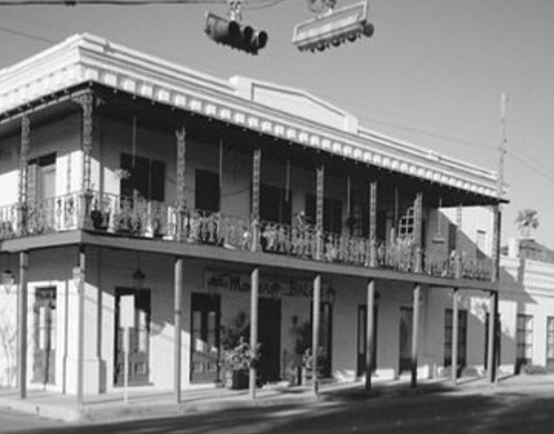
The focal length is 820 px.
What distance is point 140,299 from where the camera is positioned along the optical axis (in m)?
21.0

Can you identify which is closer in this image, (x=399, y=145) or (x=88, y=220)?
(x=88, y=220)

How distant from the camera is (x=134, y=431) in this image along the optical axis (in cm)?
1400

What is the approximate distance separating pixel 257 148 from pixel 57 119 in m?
5.41

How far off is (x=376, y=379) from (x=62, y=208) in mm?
13419

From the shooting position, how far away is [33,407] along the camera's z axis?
17062 mm

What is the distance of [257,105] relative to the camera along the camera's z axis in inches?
912

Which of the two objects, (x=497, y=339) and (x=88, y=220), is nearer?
(x=88, y=220)

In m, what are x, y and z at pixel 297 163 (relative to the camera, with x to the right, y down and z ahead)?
(0.62, -1.65, 25.69)

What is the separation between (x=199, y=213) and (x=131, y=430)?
837cm

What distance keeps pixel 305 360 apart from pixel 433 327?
8886 mm

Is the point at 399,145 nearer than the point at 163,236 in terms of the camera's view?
No

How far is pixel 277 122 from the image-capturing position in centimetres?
2392

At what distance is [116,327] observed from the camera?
19995 mm

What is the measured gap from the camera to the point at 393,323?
3058 cm

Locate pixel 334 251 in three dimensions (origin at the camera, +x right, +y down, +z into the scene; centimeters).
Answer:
(172, 106, 2506)

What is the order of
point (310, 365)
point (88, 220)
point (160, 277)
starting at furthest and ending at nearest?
point (310, 365) > point (160, 277) > point (88, 220)

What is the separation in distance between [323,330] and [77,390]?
11.0 m

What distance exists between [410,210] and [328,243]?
20.9 ft

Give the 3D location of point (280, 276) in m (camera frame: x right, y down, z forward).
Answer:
(0.09, 1.83, 25.14)

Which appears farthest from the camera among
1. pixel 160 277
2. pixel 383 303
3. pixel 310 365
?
pixel 383 303

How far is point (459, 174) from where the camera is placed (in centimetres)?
3308

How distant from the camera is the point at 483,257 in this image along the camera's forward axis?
3394cm
